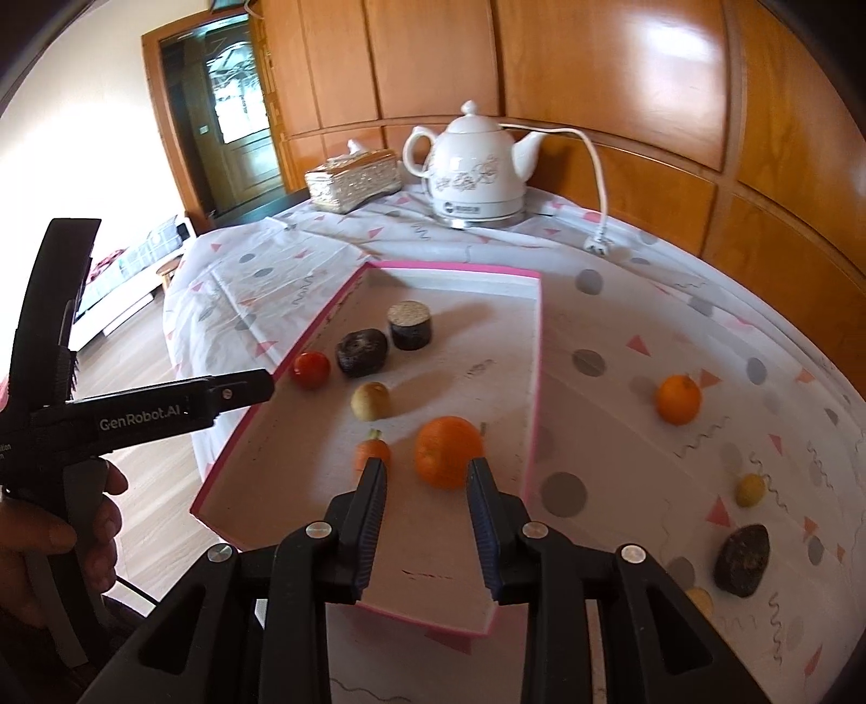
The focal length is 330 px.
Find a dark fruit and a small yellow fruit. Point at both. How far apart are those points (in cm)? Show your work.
Dark fruit: at (362, 353), depth ≈ 24.6 cm
Small yellow fruit: at (371, 399), depth ≈ 21.7 cm
Offset in the image plane ≈ 3.5 cm
Depth offset = 24.6 - 21.7 = 2.9 cm
Distance = sqrt(offset in the image plane^2 + depth offset^2) = sqrt(3.5^2 + 2.9^2) = 4.5 cm
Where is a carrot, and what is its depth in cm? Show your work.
Location: (374, 445)
Edges: (355, 452), (389, 447)
Size in the image = sqrt((389 - 355)^2 + (452 - 447)^2) = 34 px
Real size ≈ 2.1 cm
Distance from the camera = focal length * real size / size in the image = 330 * 2.1 / 34 = 20.4 cm
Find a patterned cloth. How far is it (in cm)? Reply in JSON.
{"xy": [644, 314], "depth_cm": 28.3}
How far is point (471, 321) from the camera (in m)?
0.294
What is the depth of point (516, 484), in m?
0.187
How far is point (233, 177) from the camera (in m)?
2.897
